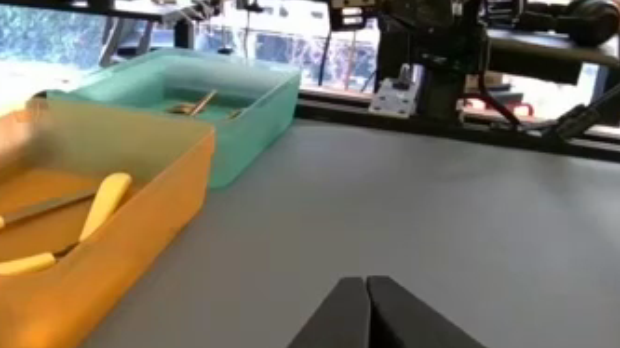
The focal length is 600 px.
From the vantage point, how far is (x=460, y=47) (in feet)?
2.264

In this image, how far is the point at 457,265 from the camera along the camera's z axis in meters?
0.453

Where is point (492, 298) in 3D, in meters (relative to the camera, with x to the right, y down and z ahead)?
(0.126, 0.086, 0.413)

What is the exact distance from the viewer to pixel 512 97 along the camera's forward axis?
2.535 ft

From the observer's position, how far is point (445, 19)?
1.730ft

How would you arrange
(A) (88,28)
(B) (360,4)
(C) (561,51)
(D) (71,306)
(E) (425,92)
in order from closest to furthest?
1. (D) (71,306)
2. (B) (360,4)
3. (E) (425,92)
4. (C) (561,51)
5. (A) (88,28)

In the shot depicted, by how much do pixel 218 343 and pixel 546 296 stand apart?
0.233 m

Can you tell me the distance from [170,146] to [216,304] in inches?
6.65

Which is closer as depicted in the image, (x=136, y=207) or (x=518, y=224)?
(x=136, y=207)

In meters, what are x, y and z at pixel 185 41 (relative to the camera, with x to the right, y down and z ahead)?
(-0.490, -0.518, 2.385)

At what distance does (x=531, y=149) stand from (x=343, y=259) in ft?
1.189

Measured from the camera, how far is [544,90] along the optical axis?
107.2cm

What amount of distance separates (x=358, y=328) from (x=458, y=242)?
421 mm

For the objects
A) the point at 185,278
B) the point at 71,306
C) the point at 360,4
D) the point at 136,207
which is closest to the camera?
the point at 71,306

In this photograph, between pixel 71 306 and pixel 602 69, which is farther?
pixel 602 69

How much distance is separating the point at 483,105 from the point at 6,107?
0.549m

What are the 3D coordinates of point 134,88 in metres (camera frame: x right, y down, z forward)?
(-0.205, -0.100, 0.709)

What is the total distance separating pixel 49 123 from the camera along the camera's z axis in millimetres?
527

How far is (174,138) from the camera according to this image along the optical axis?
0.497 metres

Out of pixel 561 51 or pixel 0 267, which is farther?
pixel 561 51

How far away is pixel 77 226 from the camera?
0.450m

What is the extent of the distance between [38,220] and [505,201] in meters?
0.406

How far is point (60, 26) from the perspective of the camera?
10.968 feet
